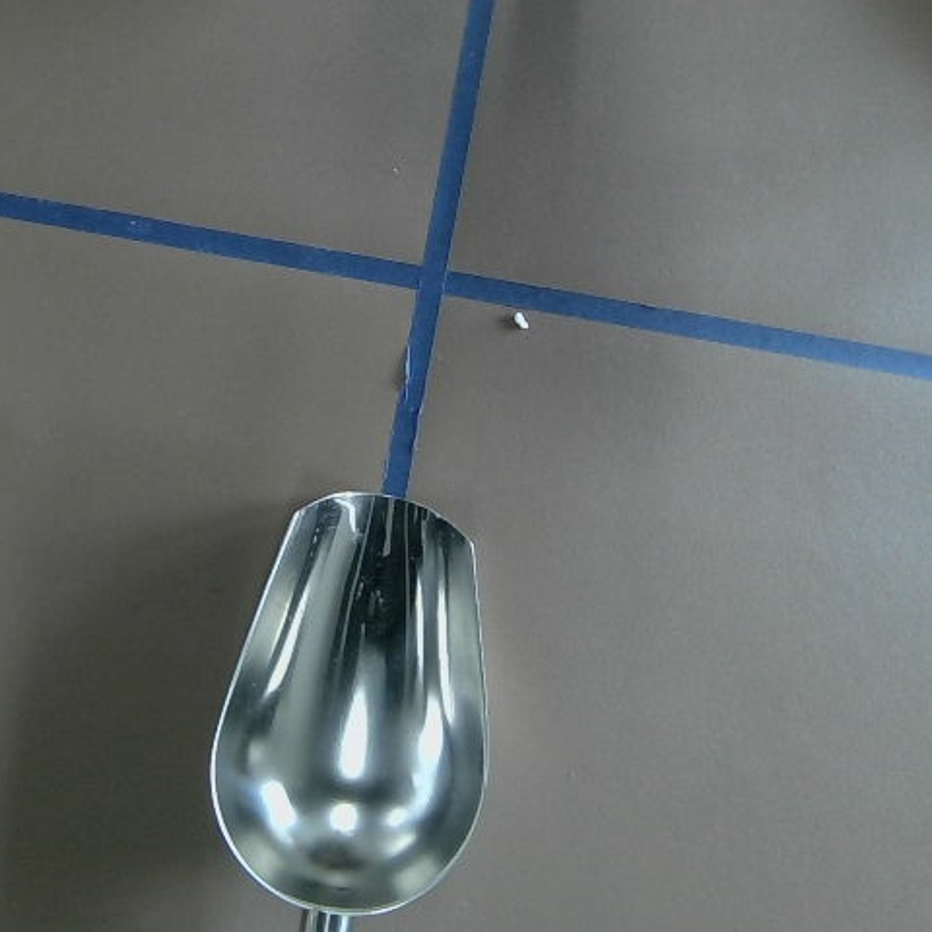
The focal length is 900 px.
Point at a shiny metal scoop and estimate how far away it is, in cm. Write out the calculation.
Pixel: (350, 738)
Edges: (224, 711), (484, 711)
Size in pixels = 484 - 224 = 260 px
Physical size ≈ 9.7 cm
Distance = focal length × physical size / size in pixels = 900 × 9.7 / 260 = 33.6 cm
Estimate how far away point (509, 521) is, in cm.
36.0
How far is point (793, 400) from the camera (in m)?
0.362
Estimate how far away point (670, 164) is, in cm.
36.5
